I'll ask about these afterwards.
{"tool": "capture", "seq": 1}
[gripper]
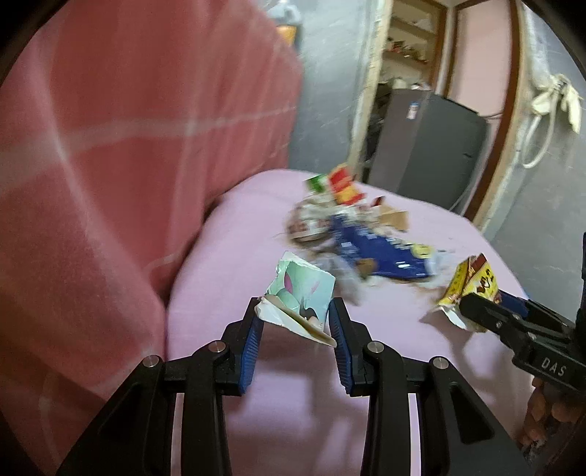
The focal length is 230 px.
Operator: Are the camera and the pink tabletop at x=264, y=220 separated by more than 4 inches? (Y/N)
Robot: Y
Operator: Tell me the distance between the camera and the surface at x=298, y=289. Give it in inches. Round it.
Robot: 4 inches
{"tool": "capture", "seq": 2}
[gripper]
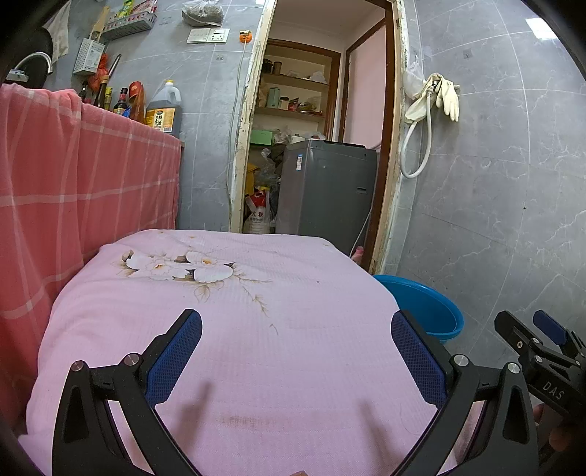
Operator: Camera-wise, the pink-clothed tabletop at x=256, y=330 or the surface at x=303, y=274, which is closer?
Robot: the pink-clothed tabletop at x=256, y=330
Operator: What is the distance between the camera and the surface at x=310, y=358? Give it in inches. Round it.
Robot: 7 inches
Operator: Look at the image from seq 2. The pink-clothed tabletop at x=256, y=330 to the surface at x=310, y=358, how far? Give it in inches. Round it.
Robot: 2 inches
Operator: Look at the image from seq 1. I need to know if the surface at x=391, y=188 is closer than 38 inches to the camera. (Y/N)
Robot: N
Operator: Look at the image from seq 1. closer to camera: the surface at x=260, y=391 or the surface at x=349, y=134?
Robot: the surface at x=260, y=391
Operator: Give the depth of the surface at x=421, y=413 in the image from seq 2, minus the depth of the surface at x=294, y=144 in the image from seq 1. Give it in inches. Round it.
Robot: -24 inches
